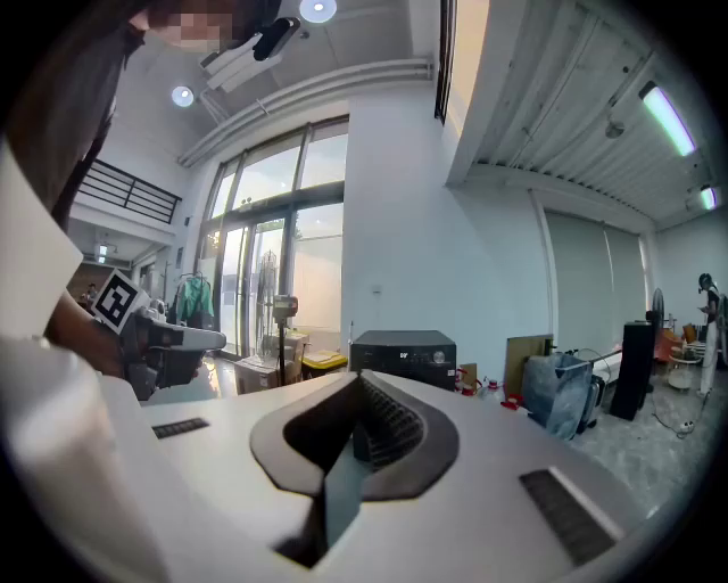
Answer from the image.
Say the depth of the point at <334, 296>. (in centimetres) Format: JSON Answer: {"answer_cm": 221.9}
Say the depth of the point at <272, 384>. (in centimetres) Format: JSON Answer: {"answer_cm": 128.1}
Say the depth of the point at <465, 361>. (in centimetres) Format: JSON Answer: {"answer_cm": 149.9}
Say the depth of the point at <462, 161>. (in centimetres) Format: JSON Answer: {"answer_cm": 127.8}
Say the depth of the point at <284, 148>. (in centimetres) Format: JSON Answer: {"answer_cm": 275.4}
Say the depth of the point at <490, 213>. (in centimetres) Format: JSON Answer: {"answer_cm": 154.6}
